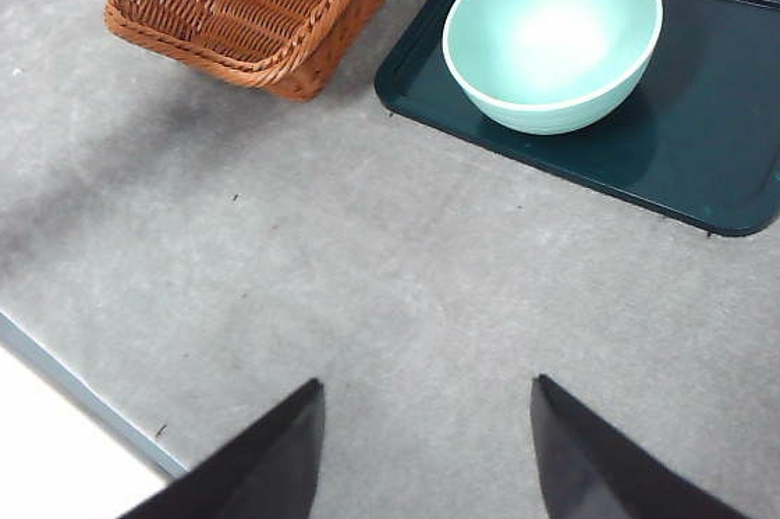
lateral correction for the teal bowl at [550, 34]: Right 8 centimetres.
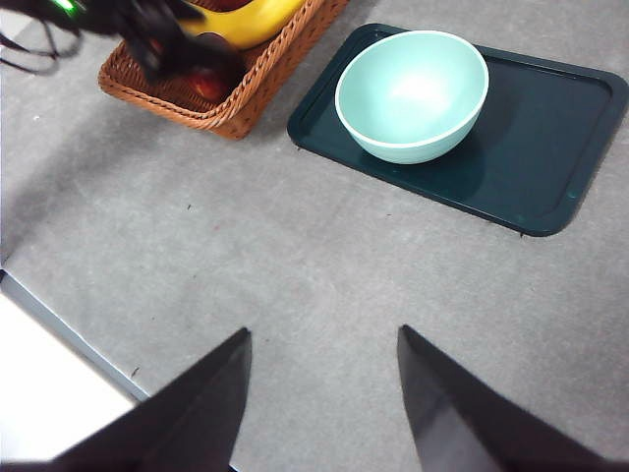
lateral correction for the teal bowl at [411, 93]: Right 8 centimetres.
